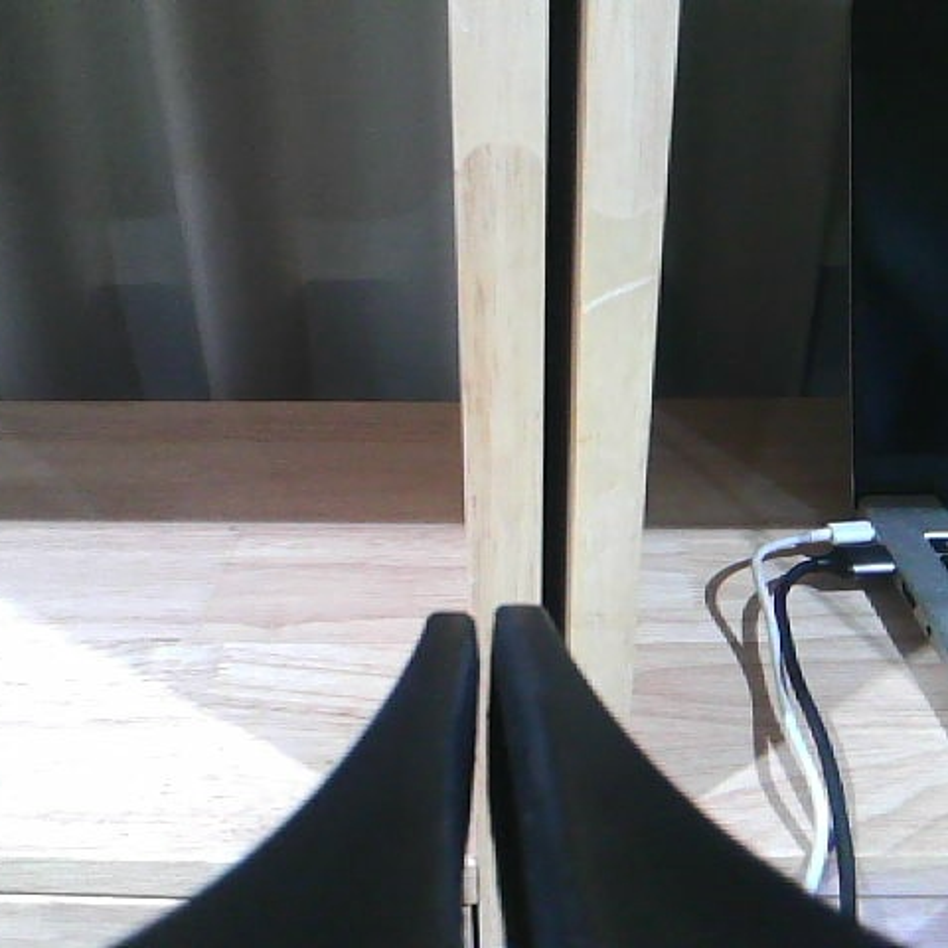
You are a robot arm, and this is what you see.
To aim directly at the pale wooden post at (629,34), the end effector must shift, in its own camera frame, up.
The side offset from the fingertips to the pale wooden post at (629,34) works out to 2.8 cm to the right.
